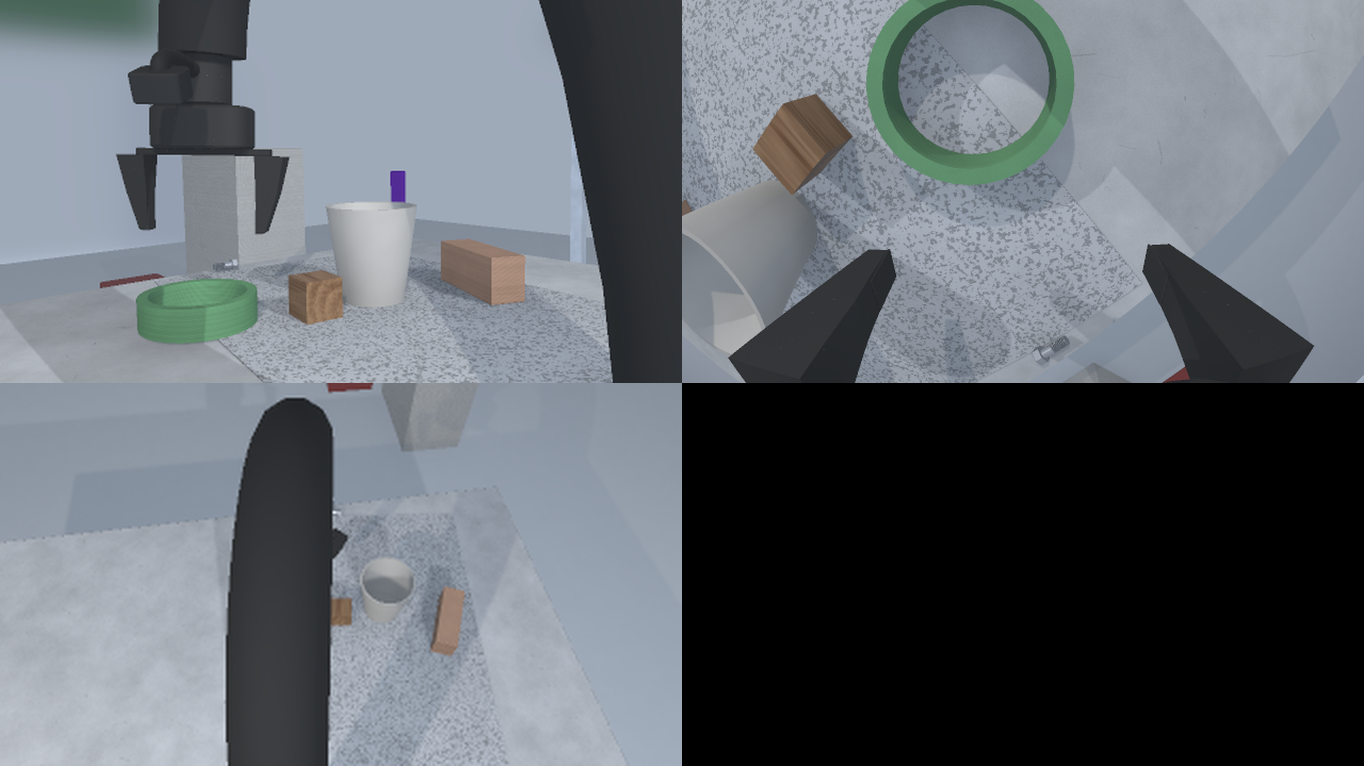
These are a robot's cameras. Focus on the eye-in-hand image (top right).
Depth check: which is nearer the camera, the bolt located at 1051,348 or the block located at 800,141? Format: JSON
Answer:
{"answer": "block"}
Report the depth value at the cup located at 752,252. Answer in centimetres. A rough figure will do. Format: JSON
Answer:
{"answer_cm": 12}
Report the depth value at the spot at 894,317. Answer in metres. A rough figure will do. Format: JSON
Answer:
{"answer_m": 0.22}
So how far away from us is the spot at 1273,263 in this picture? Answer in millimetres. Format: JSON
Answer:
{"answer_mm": 1093}
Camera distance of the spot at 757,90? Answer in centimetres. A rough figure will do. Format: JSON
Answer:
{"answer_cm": 15}
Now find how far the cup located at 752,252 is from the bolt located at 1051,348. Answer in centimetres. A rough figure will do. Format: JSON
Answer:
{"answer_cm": 19}
